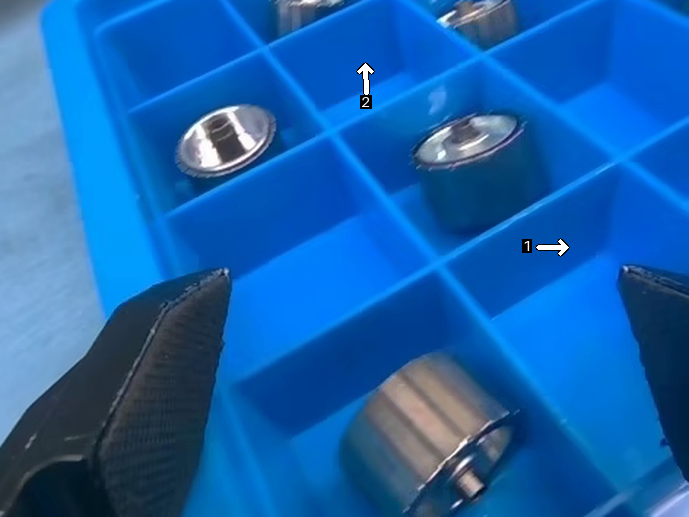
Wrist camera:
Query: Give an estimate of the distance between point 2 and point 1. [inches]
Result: 4.2 inches
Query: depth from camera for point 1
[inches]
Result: 5.9 inches
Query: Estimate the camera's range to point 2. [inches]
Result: 8.4 inches
